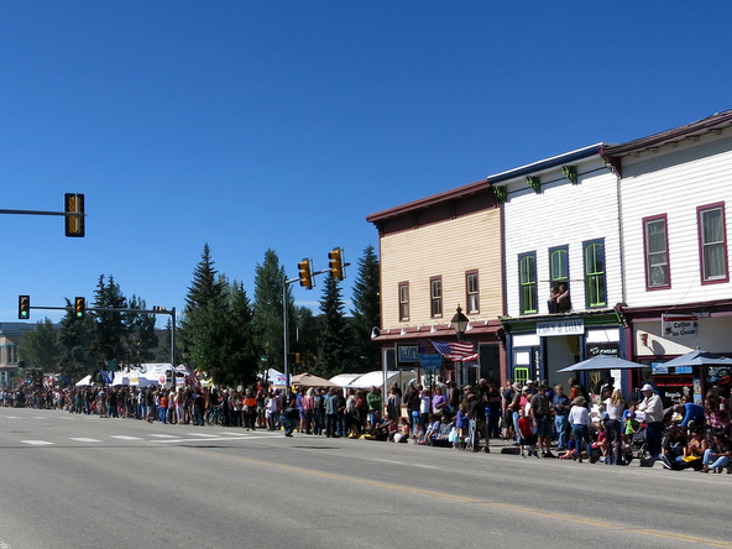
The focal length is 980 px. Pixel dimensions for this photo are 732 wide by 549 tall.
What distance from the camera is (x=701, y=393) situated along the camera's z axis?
2704 cm

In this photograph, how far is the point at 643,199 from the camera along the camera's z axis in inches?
1173

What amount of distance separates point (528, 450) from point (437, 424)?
183 inches

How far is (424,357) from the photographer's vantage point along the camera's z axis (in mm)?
33671

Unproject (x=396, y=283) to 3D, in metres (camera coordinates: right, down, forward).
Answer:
(1.31, 0.40, 42.34)

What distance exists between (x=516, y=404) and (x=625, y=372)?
4694 millimetres

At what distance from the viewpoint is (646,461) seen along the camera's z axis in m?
22.1

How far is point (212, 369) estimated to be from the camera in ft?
171

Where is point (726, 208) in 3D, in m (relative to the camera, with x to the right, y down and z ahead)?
(9.95, -1.82, 26.94)

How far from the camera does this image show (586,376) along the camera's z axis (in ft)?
106

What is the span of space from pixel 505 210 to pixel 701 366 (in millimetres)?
10624

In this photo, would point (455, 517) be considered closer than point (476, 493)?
Yes

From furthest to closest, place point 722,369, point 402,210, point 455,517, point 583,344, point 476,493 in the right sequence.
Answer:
point 402,210, point 583,344, point 722,369, point 476,493, point 455,517

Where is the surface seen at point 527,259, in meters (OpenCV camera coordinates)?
(5.73, -0.55, 34.78)

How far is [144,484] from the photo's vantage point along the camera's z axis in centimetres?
1691

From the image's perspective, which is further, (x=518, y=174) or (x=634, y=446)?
(x=518, y=174)

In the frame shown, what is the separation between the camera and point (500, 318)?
3567 cm

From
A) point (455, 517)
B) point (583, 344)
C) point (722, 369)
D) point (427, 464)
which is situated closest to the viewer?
point (455, 517)

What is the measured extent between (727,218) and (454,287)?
1351 centimetres

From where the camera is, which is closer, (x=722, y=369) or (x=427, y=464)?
(x=427, y=464)

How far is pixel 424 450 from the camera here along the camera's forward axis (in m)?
26.9

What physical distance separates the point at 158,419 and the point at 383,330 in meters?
14.9

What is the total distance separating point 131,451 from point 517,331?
1540 centimetres
